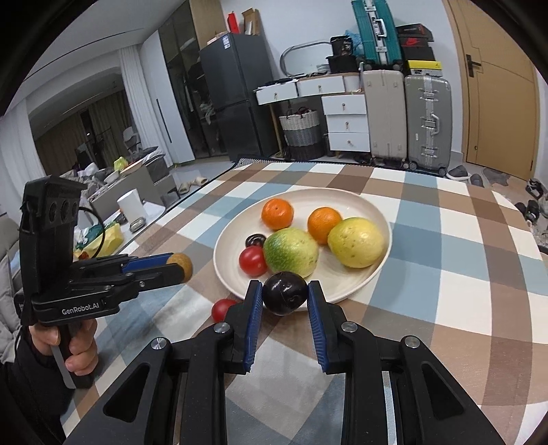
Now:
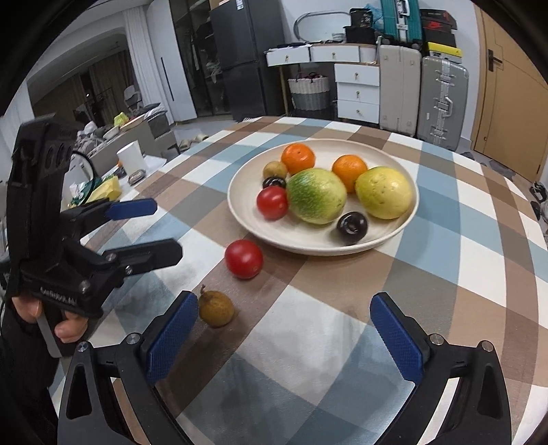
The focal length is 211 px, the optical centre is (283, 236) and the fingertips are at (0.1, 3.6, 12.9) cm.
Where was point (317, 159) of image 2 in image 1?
[296, 211]
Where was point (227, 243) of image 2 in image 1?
[215, 300]
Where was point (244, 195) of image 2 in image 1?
[230, 254]
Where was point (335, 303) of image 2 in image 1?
[308, 352]
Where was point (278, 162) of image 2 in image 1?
[259, 219]
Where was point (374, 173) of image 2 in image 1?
[344, 227]
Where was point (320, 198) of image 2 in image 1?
[292, 259]
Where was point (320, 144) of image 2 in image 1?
[300, 195]
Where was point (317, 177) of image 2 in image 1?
[288, 239]
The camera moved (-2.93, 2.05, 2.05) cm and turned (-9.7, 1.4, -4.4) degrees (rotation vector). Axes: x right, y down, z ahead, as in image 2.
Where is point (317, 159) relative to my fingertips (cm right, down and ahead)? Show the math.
In image 1: (296, 211)
Lens distortion: too large to triangulate
Depth ≈ 29.6 cm
Right of the camera ≈ 5.0 cm
Down from the camera ≈ -11.6 cm
Offset = (right, down, depth) - fingertips = (5.0, -11.6, 29.6) - (0.1, 3.6, 12.9) = (4.9, -15.2, 16.7) cm
Is that point where the fingertips would close? no
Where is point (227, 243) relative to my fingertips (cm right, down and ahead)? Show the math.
In image 1: (215, 300)
Lens distortion: too large to triangulate
Depth ≈ 21.6 cm
Right of the camera ≈ -5.9 cm
Down from the camera ≈ 0.7 cm
Offset = (right, down, depth) - fingertips = (-5.9, 0.7, 21.6) - (0.1, 3.6, 12.9) = (-6.0, -2.9, 8.7) cm
Is that point where the fingertips would close? no
